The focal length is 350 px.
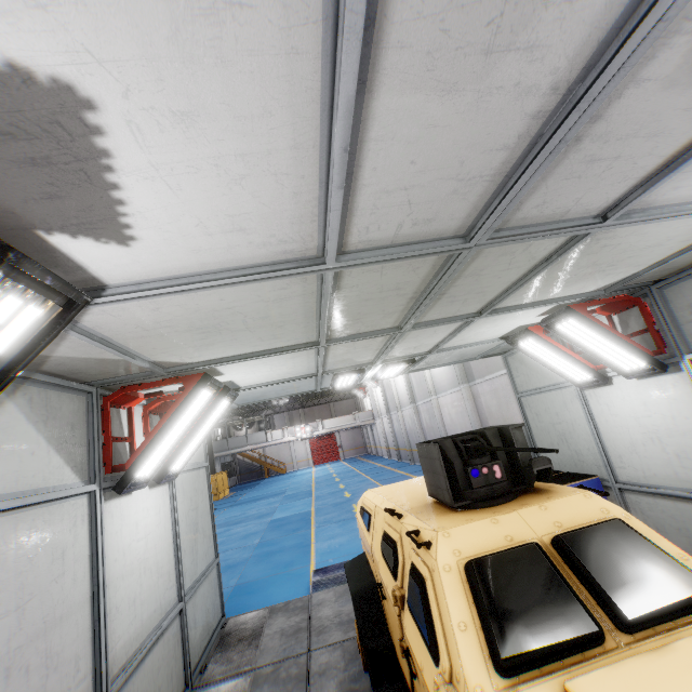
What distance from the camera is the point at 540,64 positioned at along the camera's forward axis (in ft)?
4.23

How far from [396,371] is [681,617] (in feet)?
18.6

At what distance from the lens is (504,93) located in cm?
138

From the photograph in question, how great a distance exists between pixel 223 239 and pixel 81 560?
3464 mm

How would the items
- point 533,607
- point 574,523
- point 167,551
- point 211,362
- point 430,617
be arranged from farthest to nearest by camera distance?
1. point 167,551
2. point 211,362
3. point 574,523
4. point 430,617
5. point 533,607

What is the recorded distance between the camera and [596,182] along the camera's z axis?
7.02 feet

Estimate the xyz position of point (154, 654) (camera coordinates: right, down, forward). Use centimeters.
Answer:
(-232, 373, 418)

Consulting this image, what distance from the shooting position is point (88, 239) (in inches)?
65.9

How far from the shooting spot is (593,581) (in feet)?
6.66

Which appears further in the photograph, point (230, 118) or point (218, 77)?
point (230, 118)

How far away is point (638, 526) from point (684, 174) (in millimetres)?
2379

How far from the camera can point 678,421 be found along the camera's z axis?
4.92m

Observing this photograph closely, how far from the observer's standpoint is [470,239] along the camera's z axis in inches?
95.3

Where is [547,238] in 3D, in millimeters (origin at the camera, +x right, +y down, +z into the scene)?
(1542, -823, 2646)

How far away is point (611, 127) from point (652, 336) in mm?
4646

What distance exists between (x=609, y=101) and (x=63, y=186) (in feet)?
7.65

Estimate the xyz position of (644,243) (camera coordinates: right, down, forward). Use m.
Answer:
(2.92, -1.00, 3.38)

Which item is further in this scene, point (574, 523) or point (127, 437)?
point (127, 437)

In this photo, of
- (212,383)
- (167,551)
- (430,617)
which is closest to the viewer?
(430,617)

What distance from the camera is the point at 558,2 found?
43.2 inches

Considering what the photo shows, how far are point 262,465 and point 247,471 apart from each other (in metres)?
2.16

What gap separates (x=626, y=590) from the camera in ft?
6.46

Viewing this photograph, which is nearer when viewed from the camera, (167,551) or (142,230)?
(142,230)
